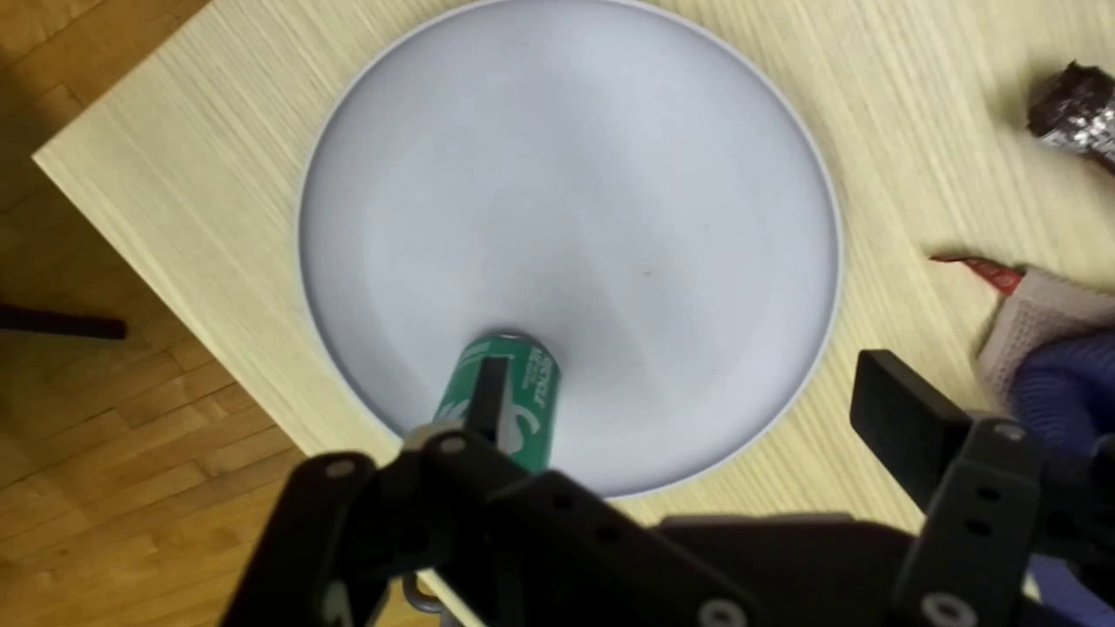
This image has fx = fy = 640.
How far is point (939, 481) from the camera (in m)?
0.128
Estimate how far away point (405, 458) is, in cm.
11.9
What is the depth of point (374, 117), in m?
0.290
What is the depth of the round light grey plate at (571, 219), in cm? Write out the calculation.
Actual span ≈ 25.8 cm
Edge pixels: (312, 154), (832, 315)
Span in the image = √((832 − 312)² + (315 − 154)²) = 544 px
Distance = focal length × actual span / span in the image = 640 × 25.8 / 544 = 30.4 cm
